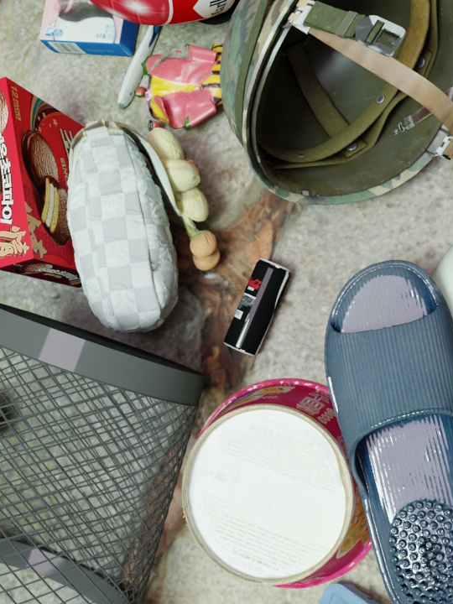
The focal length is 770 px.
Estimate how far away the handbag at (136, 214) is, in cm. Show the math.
Edges: (109, 120), (148, 331)
Actual span ≈ 18.4 cm
Apparent span = sqrt((148 - 109)^2 + (331 - 120)^2) = 215 px
Depth = focal length * actual span / apparent span = 770 * 18.4 / 215 = 65.9 cm
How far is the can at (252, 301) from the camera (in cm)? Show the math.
Edges: (275, 262), (238, 351)
Actual span ≈ 8.3 cm
Apparent span = sqrt((275 - 238)^2 + (351 - 262)^2) = 96 px
Depth = focal length * actual span / apparent span = 770 * 8.3 / 96 = 66.6 cm
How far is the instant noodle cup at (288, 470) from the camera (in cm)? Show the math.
Edges: (279, 378), (279, 587)
Actual span ≈ 16.9 cm
Apparent span = 587 - 378 = 209 px
Depth = focal length * actual span / apparent span = 770 * 16.9 / 209 = 62.3 cm
